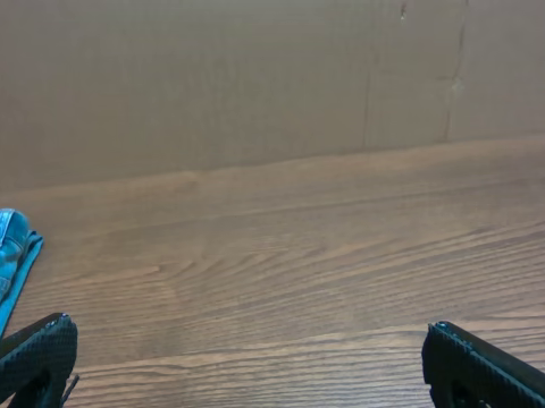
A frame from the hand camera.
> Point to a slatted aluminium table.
Not in this picture
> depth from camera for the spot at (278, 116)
59.5 centimeters
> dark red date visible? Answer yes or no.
No
